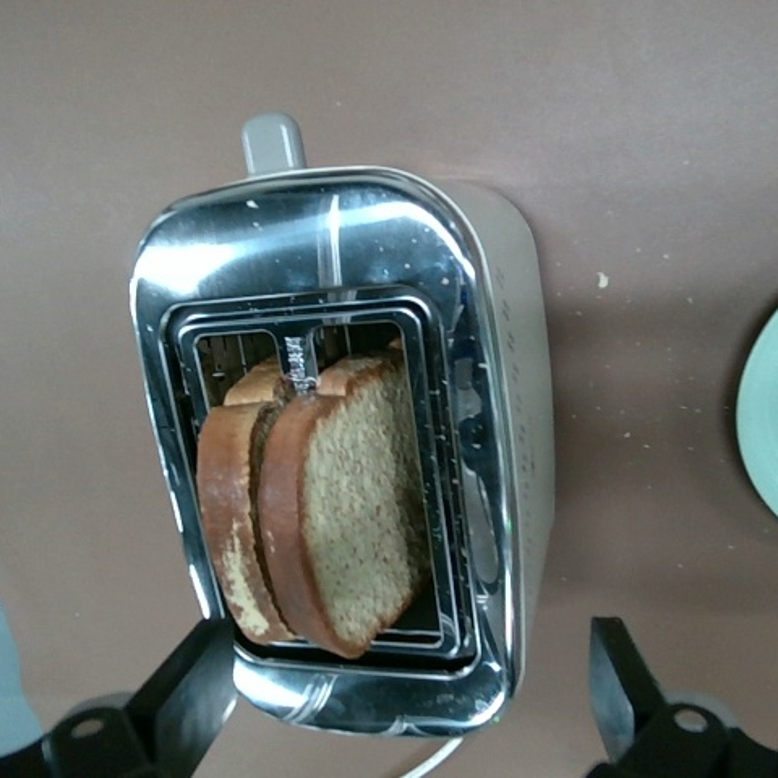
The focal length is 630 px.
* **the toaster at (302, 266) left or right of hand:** left
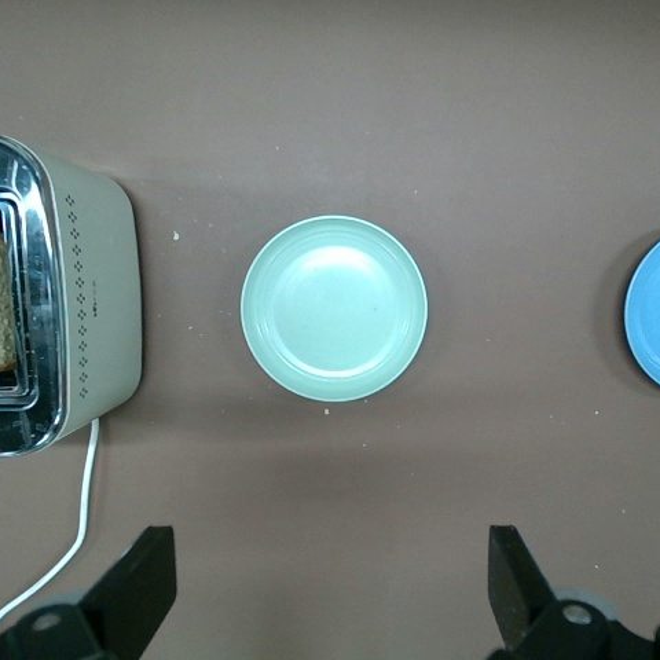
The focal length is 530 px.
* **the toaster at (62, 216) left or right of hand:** left
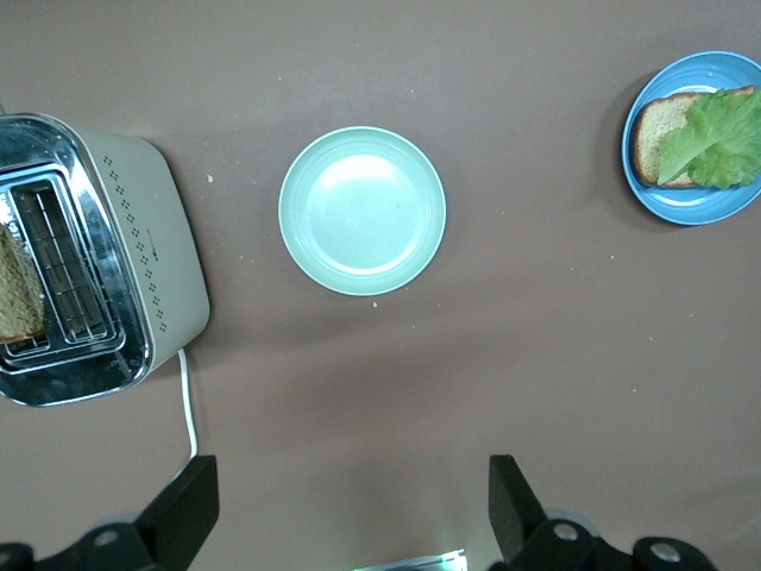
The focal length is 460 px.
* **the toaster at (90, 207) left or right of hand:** left
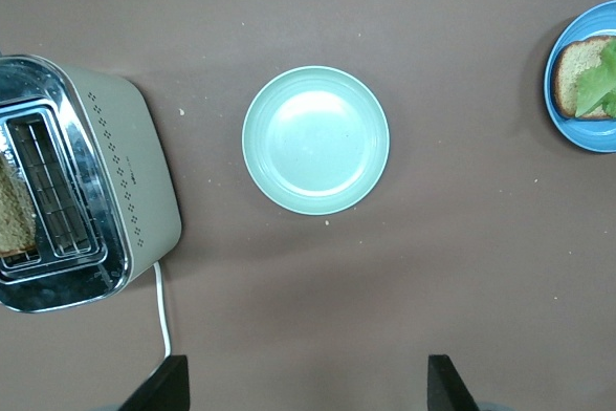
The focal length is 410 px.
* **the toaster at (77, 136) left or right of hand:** left
